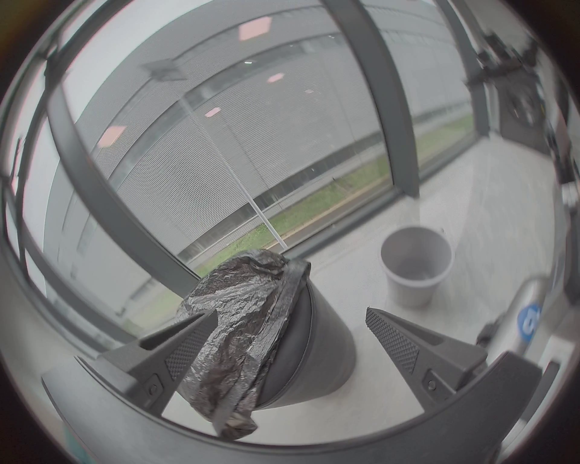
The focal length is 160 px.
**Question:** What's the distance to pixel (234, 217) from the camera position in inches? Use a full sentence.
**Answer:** Looking through the camera, pixel (234, 217) is about 30.8 inches away.

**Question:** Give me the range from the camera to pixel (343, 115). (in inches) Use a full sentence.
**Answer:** Pixel (343, 115) lies at roughly 25.3 inches from the camera.

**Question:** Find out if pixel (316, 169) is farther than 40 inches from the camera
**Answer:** nope

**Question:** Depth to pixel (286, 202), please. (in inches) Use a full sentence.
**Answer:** The distance from the camera to pixel (286, 202) comes out to 31.9 inches.

